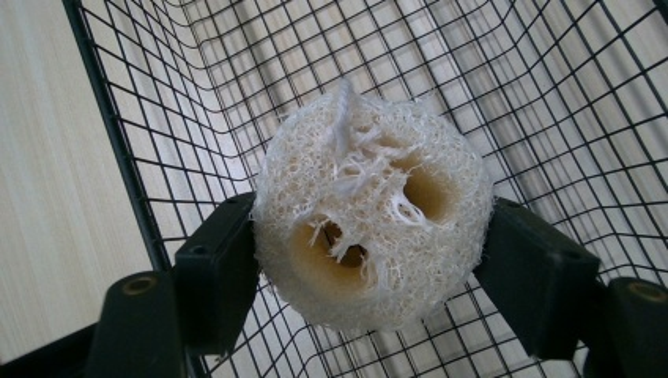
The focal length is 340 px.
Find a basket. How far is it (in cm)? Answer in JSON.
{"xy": [539, 73], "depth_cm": 15.6}
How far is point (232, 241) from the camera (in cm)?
7.2
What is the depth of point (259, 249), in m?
0.08
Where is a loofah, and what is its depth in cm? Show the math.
Location: (372, 210)
Edges: (333, 327), (405, 102)
Span in pixels = sqrt((405 - 333)^2 + (327 - 102)^2) = 236 px
Actual span ≈ 5.1 cm
Distance from the camera = focal length * actual span / span in pixels = 340 * 5.1 / 236 = 7.3 cm
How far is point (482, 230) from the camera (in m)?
0.08
